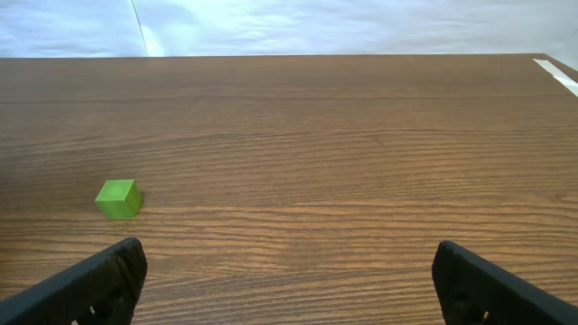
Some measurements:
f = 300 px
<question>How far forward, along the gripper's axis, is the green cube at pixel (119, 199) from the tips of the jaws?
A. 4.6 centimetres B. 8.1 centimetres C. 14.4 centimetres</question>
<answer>C. 14.4 centimetres</answer>
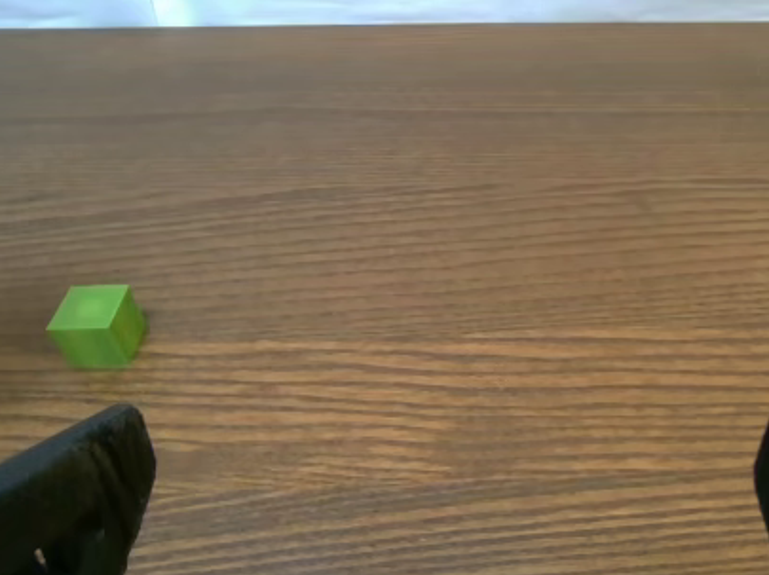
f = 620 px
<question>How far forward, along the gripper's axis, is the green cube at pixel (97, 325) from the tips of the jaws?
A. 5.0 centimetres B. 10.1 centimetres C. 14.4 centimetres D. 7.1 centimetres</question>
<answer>C. 14.4 centimetres</answer>
